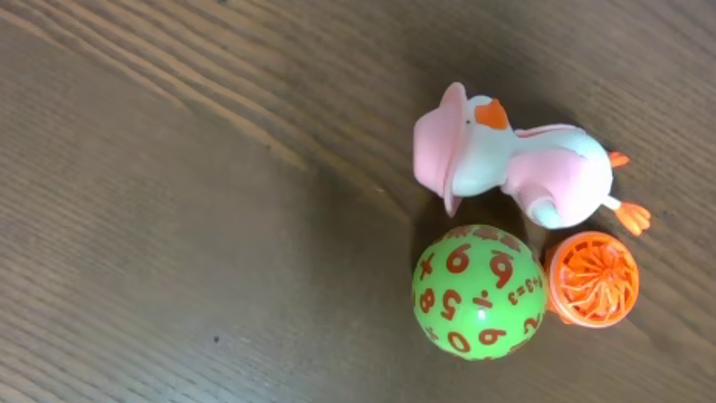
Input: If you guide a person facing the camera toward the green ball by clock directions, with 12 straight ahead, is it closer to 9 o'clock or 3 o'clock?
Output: 9 o'clock
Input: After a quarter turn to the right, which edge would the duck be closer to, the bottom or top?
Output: bottom
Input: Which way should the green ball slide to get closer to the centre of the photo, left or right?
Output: left
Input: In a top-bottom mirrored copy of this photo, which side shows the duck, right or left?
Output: right
